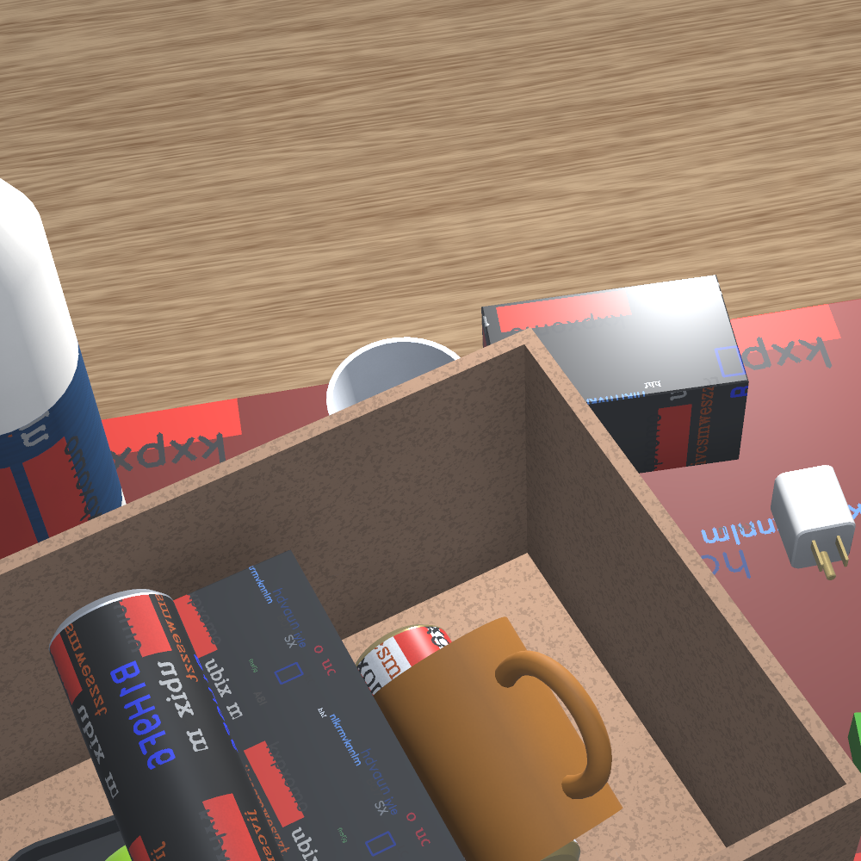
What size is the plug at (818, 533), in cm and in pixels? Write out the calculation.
Physical span ~ 5.7 cm
Edge pixels: (795, 470), (835, 576)
Apparent span = sqrt((835 - 795)**2 + (576 - 470)**2) = 113 px
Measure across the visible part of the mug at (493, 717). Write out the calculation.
Physical span ~ 9.3 cm
Edge pixels: (451, 642), (565, 844)
Apparent span = sqrt((565 - 451)**2 + (844 - 642)**2) = 232 px
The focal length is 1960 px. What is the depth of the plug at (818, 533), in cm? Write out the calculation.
Distance from the camera = focal length * physical span / apparent span = 1960 * 5.7 / 113 = 98.9 cm
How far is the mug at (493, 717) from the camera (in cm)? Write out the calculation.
Distance from the camera = focal length * physical span / apparent span = 1960 * 9.3 / 232 = 78.6 cm
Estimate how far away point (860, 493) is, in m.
1.015
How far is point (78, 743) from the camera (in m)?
0.925
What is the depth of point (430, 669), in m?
0.795
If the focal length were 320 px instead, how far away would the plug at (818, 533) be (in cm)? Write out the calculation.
Distance from the camera = focal length * physical span / apparent span = 320 * 5.7 / 113 = 16.1 cm
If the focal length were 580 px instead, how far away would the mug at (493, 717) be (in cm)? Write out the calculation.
Distance from the camera = focal length * physical span / apparent span = 580 * 9.3 / 232 = 23.2 cm
